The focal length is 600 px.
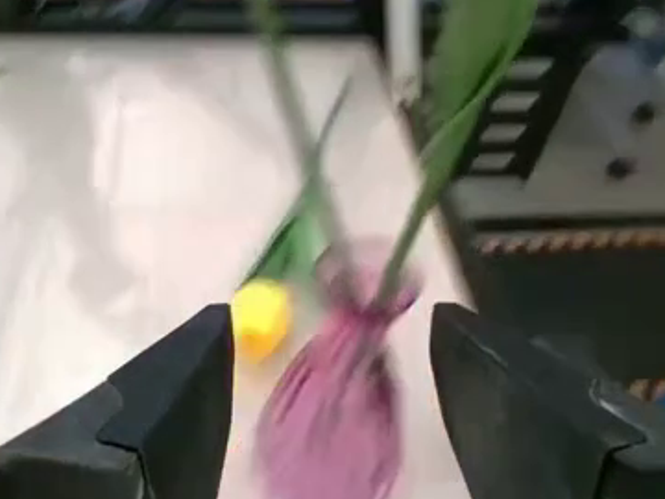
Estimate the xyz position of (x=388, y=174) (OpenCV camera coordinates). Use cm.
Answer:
(4.2, -5.8, 46.8)

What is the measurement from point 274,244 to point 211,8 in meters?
0.315

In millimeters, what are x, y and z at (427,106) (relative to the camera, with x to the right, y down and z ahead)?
(83, -128, 539)

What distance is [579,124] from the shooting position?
2.157m

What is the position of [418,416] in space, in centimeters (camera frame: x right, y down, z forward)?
(4.6, 9.1, 33.7)

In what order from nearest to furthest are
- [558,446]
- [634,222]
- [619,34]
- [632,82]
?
[558,446] → [619,34] → [634,222] → [632,82]

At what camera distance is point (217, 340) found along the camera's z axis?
8.9 centimetres

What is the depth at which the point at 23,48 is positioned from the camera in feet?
1.726

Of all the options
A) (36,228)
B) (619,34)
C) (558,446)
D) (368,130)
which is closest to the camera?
(558,446)

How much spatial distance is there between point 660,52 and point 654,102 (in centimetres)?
34.4

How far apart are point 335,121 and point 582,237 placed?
1.410 meters

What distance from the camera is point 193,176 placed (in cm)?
43.9

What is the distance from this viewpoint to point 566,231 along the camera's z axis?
174.0 centimetres

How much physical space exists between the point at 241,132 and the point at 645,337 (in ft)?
4.395

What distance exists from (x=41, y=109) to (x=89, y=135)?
55mm

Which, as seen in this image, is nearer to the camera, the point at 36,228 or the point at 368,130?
the point at 36,228

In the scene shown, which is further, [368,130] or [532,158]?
[532,158]

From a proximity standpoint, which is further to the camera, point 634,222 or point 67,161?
point 634,222

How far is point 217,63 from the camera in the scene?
54.7 centimetres

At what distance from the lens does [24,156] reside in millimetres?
430

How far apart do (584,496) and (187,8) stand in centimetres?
59.6

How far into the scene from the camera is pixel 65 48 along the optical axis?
53.5 centimetres

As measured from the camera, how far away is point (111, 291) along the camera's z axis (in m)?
0.361
